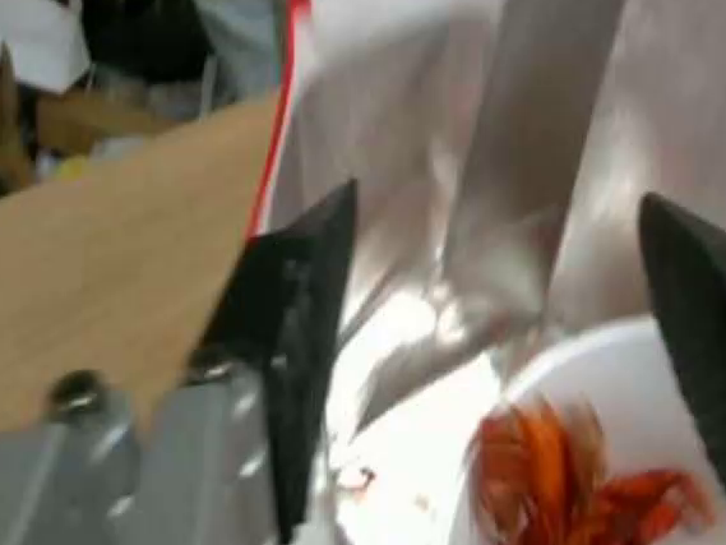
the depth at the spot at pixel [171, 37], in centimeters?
189.6 centimeters.
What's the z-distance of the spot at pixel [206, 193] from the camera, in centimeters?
Its depth is about 58.4 centimeters.
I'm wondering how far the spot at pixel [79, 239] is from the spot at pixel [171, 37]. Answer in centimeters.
Estimated: 145.9 centimeters.
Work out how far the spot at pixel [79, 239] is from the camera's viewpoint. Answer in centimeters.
Roughly 56.3 centimeters.
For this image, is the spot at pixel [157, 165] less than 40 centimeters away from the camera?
Nope
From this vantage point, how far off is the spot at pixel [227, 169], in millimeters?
Depth: 602 millimeters.
